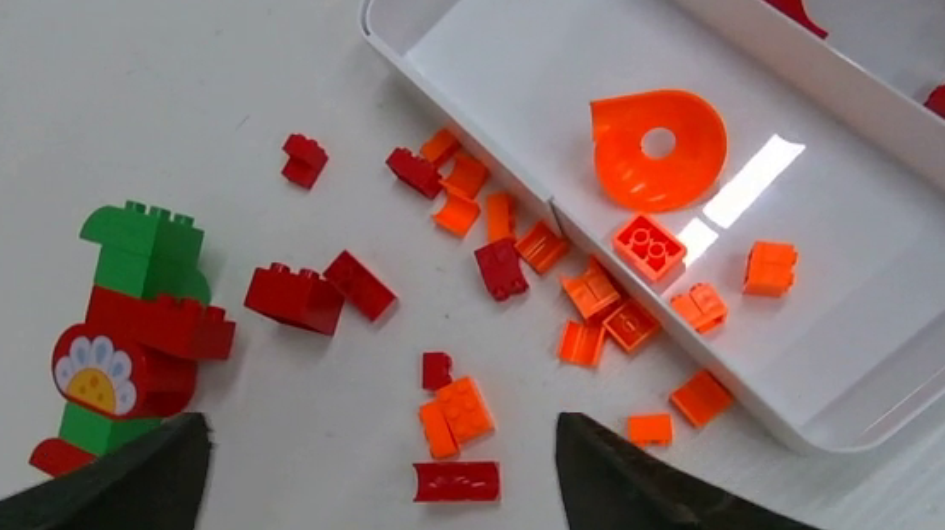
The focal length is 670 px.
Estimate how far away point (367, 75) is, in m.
0.337
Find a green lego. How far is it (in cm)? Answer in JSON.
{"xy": [94, 433], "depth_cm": 30.9}
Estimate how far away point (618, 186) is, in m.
0.263
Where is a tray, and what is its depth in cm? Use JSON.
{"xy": [514, 29], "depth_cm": 30.6}
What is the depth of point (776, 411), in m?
0.219
